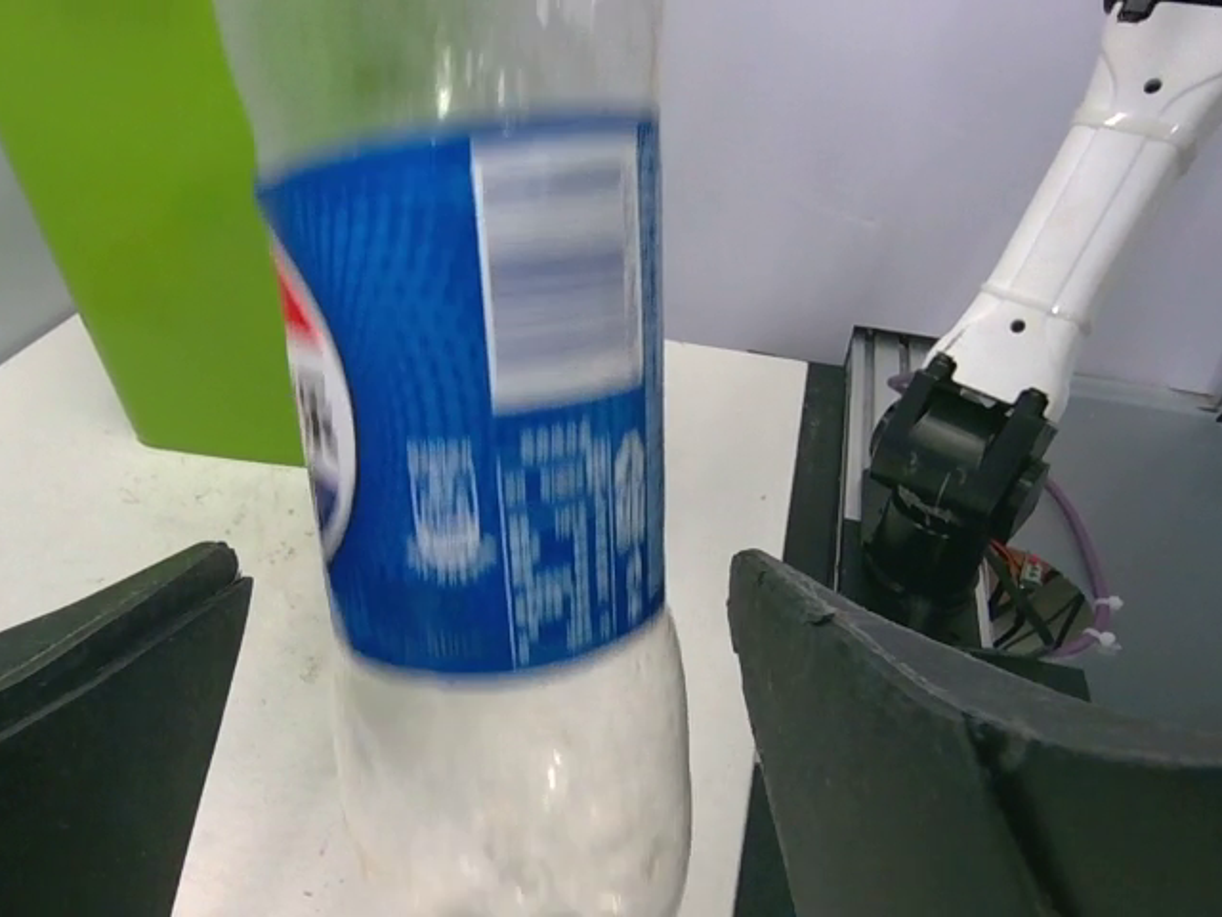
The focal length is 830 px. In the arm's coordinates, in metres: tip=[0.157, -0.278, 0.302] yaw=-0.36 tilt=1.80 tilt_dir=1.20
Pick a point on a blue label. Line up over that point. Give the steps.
Blue label: at (464, 239)
Going straight down, the gripper lands at: (480, 562)
Offset right in the picture ≈ 0.001 m
Offset up in the picture ≈ -0.011 m (measured in the arm's xy plane; from this camera angle, the point appears above the landing spot)
Picture right, in the arm's axes = (cos(yaw), sin(yaw)) = (cos(-0.36), sin(-0.36)) = (0.936, -0.352)
Picture up, in the arm's axes = (-sin(yaw), cos(yaw)) = (0.352, 0.936)
Move = offset right × picture right + offset up × picture up = 0.001 × (0.936, -0.352) + (-0.011) × (0.352, 0.936) = (-0.003, -0.011) m
Goal = tip + move = (0.157, -0.278) + (-0.003, -0.011) = (0.154, -0.289) m
Length of the move = √((-0.003)² + (-0.011)²) = 0.011 m
Already lined up (within 0.02 m)? 0.011 < 0.02, so yes
